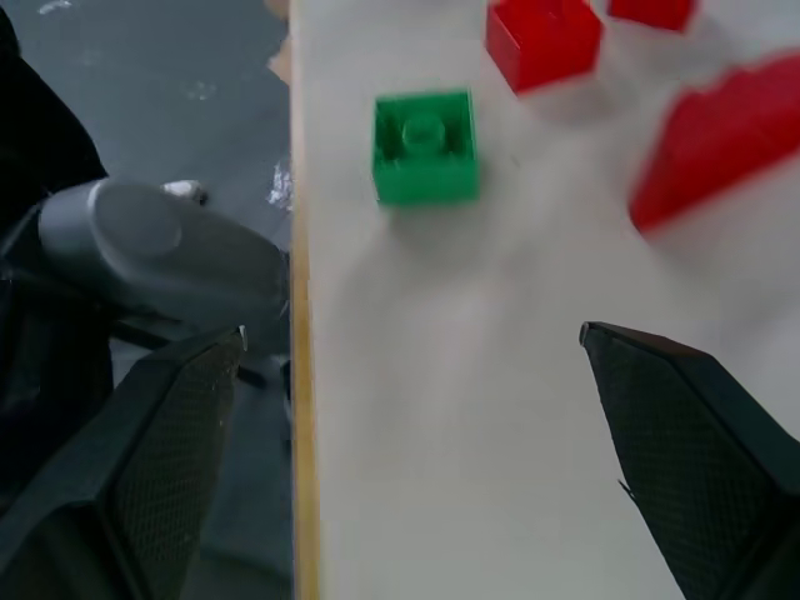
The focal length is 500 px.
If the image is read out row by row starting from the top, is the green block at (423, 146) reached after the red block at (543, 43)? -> yes
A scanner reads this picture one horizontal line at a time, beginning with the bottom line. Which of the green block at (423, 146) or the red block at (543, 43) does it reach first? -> the green block
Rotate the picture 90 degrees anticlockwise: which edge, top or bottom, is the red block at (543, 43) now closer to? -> top
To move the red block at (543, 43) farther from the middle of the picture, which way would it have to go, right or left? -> right
